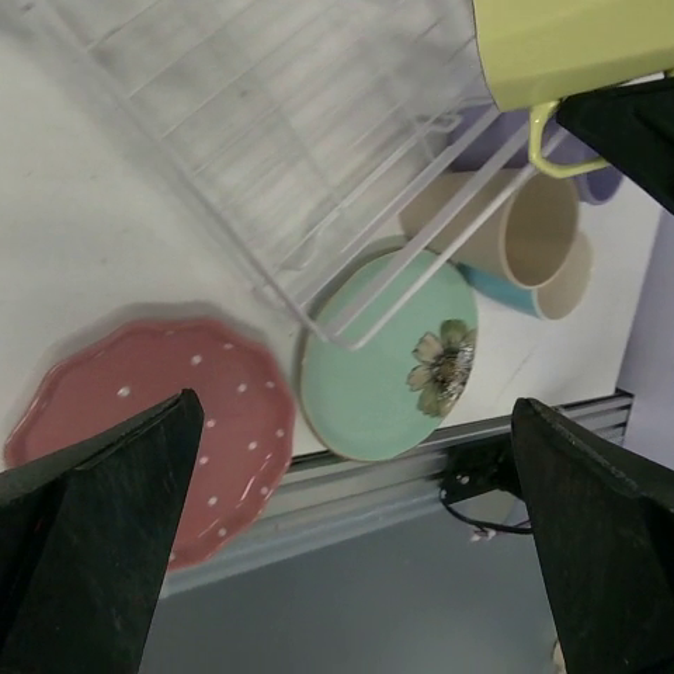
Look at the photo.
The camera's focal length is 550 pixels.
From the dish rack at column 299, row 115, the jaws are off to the right as seen in the photo.
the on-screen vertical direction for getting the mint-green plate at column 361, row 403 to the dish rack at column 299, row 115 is up
